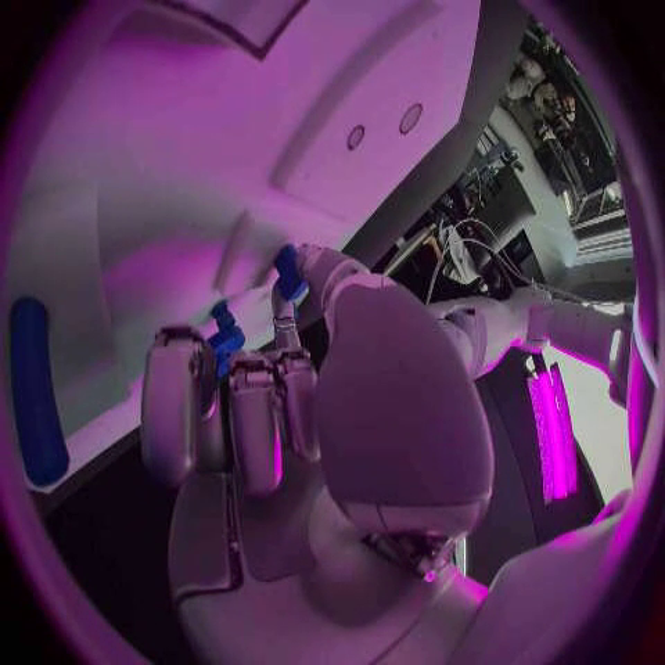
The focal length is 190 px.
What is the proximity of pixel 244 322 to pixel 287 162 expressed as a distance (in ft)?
0.479

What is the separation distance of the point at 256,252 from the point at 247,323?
0.344 ft

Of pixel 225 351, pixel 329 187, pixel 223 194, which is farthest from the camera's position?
pixel 225 351

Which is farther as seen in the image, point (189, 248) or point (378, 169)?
point (378, 169)

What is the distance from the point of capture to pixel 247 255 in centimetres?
10.2

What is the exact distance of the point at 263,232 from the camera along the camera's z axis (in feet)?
0.325

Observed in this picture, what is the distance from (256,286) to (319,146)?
0.093m

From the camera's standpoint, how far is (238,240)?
90 mm

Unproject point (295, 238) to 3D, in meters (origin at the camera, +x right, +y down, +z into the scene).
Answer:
(-0.023, -0.054, 0.129)

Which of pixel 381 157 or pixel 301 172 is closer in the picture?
pixel 301 172

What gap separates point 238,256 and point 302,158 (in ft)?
0.181

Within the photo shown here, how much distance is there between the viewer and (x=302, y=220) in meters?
0.120

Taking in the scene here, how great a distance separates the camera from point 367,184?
13.6 centimetres

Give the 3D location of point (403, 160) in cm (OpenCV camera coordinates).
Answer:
(7.1, -12.8, 13.7)

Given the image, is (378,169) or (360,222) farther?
(360,222)

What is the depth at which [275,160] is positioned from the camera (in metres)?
0.070

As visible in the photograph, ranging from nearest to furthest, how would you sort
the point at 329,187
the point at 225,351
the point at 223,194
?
the point at 223,194 < the point at 329,187 < the point at 225,351

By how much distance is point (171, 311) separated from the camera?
8.8 cm

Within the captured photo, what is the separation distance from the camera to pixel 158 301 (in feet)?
0.246

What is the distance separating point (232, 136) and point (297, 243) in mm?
87

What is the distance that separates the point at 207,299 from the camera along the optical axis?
11.1 cm

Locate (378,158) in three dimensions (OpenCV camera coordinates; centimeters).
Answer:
(3.8, -10.2, 11.2)
